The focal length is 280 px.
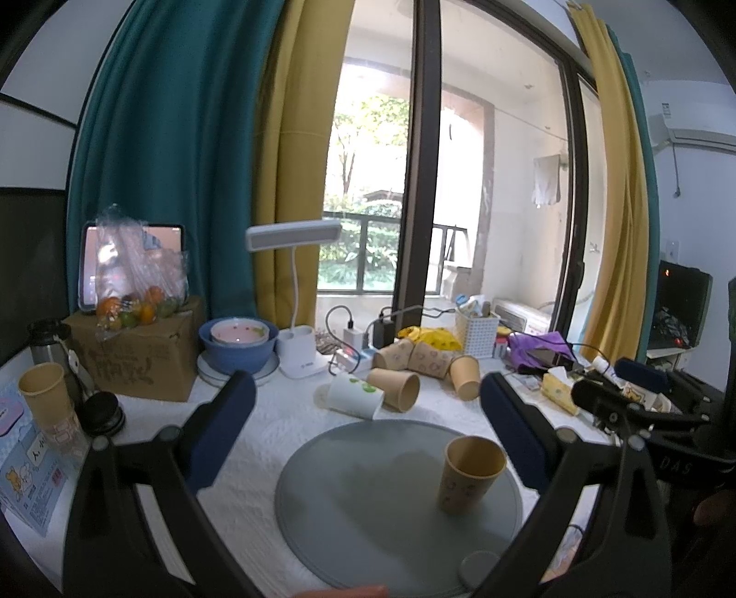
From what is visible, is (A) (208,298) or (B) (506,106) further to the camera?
(B) (506,106)

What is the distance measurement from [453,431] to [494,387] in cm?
38.3

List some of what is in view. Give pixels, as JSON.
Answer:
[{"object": "cup", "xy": [472, 474]}]

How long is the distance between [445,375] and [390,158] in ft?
2.369

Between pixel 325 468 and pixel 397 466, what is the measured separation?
0.099 meters

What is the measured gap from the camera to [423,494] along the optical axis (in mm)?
287

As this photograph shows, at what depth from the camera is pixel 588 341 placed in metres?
0.945

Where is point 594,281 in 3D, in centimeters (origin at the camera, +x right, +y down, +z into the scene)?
(165.8, -11.3, 153.4)

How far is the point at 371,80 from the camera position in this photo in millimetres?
733

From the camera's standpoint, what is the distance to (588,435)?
1.149ft

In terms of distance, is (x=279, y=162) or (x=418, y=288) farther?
(x=418, y=288)

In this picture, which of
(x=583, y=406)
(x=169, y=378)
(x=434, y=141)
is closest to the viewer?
(x=583, y=406)

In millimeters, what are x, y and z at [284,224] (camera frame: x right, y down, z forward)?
(-121, -109, 402)

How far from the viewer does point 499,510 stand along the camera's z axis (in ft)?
0.805

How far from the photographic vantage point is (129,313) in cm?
33.5

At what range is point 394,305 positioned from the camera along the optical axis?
807mm

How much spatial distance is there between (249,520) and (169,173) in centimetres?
62.7

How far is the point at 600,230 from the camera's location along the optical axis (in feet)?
4.818
